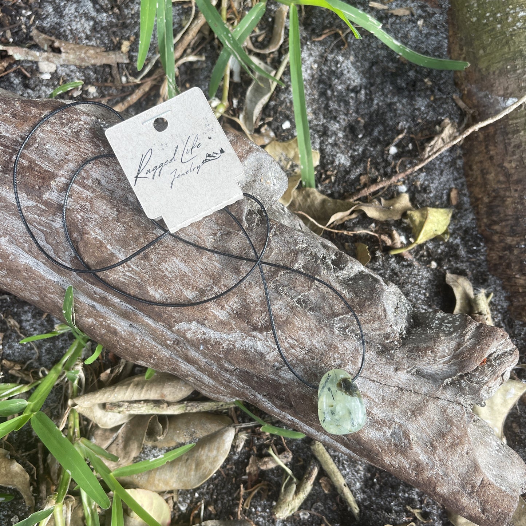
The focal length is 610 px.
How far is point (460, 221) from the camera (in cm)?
36.6
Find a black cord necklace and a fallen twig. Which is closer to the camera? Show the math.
Black cord necklace: at (328, 382), depth ≈ 27.6 cm
Fallen twig: at (166, 407), depth ≈ 34.1 cm
Depths: 27.6 < 34.1
Answer: black cord necklace
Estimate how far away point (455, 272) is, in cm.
36.4
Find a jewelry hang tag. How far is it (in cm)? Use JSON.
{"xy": [178, 160], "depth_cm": 28.6}
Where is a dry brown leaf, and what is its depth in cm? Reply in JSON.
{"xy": [344, 208], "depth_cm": 36.0}
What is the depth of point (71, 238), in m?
0.287
